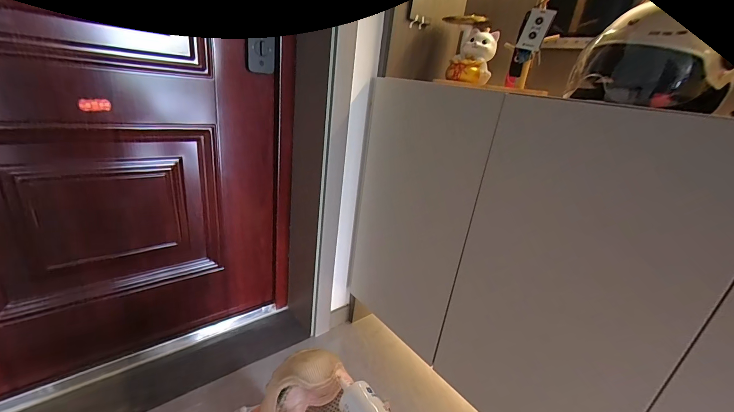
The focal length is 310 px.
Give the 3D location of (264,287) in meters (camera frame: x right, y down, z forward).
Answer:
(-0.396, 0.317, 1.210)

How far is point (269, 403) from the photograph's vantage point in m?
0.257

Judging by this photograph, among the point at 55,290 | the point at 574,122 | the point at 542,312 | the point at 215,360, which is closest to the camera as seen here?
the point at 574,122

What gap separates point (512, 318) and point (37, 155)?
1.129m

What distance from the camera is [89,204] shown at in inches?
31.01

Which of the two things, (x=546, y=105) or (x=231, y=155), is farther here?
(x=231, y=155)

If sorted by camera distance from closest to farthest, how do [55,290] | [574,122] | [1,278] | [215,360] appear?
[574,122]
[1,278]
[55,290]
[215,360]

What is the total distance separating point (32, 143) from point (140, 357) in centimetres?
68.4

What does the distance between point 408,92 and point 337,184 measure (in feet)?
1.123

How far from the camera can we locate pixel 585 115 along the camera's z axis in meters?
0.518

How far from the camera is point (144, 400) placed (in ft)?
2.961

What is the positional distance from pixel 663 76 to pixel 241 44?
0.939m

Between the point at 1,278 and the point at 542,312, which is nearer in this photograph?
the point at 542,312

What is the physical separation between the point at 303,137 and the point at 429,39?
19.67 inches

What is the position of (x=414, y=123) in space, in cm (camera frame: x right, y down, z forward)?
(13.6, -24.0, 90.6)

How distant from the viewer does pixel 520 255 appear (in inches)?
25.82

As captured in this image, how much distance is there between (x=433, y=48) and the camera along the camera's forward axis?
1003 millimetres

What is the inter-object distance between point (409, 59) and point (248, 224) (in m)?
0.764

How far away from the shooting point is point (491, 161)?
702 millimetres

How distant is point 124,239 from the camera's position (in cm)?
86.4

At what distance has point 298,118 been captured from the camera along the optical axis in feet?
3.260

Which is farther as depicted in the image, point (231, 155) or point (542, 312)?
point (231, 155)

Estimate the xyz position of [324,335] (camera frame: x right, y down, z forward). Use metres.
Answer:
(-0.168, 0.509, 1.228)
